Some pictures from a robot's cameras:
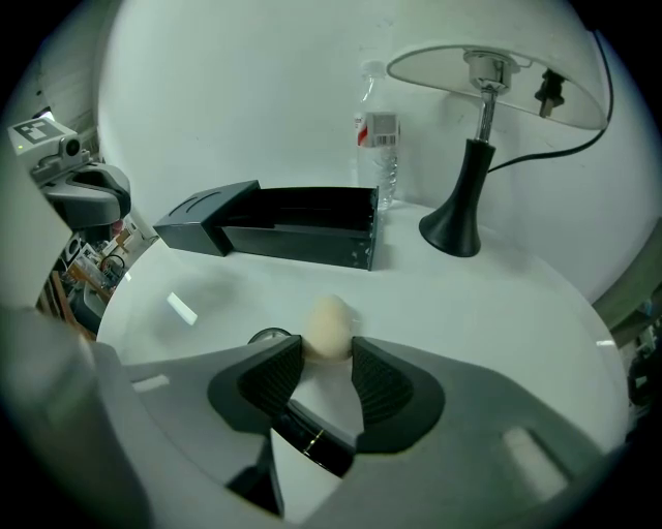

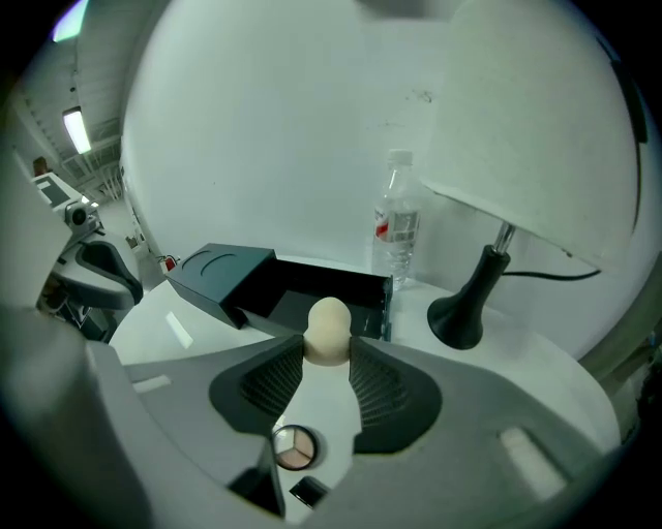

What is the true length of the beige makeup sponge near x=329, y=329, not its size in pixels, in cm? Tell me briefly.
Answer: 5.5 centimeters or so.
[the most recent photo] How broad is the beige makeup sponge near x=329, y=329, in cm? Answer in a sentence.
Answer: I'd put it at 3.5 centimeters.
